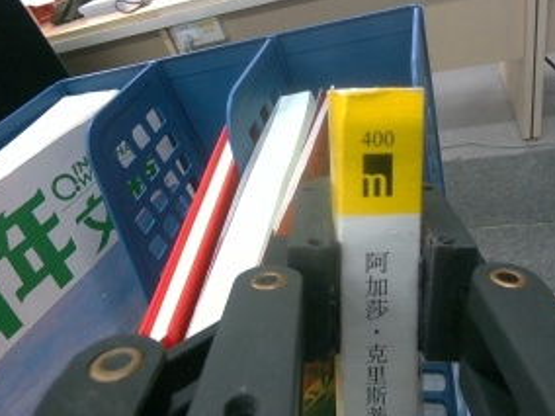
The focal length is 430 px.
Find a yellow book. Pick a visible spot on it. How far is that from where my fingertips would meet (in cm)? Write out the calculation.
Where the fingertips would meet: pixel (359, 207), depth ≈ 11.2 cm
Yellow book: pixel (380, 231), depth ≈ 7.9 cm
Forward = object depth − fingertip depth = 7.9 − 11.2 = -3.3 cm
Right of the fingertips ≈ 0.1 cm
Down from the fingertips ≈ 0.2 cm
Distance = √(forward² + right² + down²) = √((-3.3)² + 0.1² + 0.2²) = 3.3 cm
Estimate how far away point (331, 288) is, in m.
0.077
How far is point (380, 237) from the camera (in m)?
0.079
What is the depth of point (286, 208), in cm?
17.1
